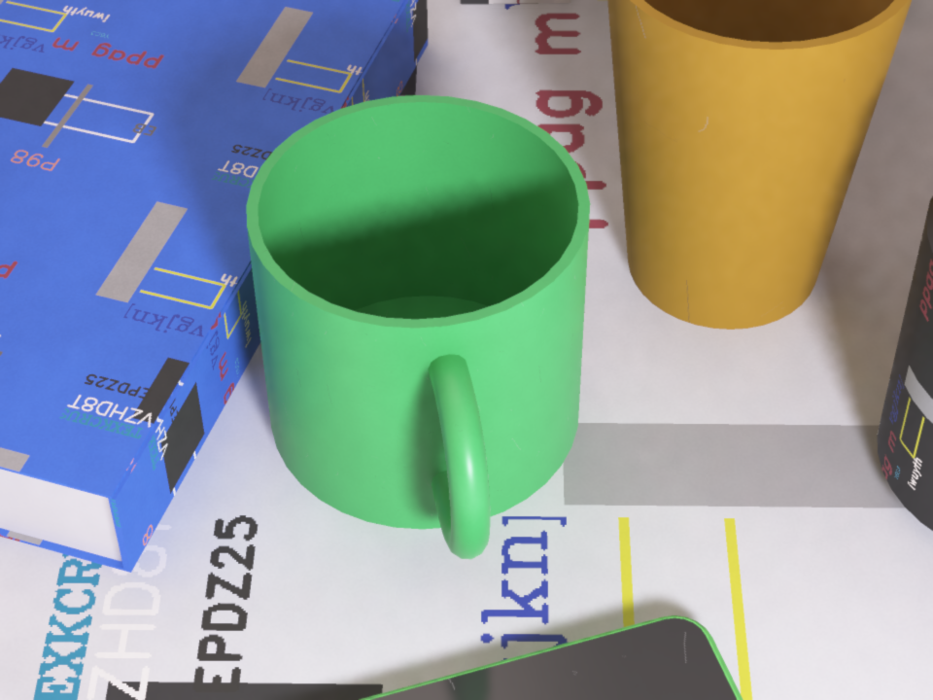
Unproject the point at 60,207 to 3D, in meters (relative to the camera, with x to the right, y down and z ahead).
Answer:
(-0.120, -0.042, 0.571)

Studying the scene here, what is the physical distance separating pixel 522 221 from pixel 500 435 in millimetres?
71

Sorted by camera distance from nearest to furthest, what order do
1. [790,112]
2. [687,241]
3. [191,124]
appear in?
[790,112] < [687,241] < [191,124]

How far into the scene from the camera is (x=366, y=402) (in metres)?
0.493

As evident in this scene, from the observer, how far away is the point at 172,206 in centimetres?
57.1

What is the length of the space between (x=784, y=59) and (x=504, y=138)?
0.082 m

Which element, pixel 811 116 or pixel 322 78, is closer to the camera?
pixel 811 116

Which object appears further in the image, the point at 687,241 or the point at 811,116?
the point at 687,241

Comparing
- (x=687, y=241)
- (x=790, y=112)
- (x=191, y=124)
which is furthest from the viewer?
(x=191, y=124)

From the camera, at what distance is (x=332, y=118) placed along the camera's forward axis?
52.5 cm

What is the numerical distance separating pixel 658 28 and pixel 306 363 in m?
0.125

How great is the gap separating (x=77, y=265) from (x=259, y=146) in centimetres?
7.1

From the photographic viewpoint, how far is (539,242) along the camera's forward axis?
545 millimetres

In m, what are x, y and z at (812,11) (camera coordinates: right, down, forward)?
(0.101, -0.099, 0.563)

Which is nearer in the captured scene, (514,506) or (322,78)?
(514,506)

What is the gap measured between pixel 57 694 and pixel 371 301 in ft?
0.509

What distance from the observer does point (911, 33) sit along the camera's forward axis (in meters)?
0.677

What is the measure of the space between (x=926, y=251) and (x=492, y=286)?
143 millimetres

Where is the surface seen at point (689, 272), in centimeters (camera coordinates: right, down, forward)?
(6.5, -2.3, 56.3)

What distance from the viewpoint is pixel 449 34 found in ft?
2.227

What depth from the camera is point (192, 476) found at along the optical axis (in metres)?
0.541

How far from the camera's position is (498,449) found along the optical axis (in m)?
0.511

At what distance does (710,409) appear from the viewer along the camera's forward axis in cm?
55.7
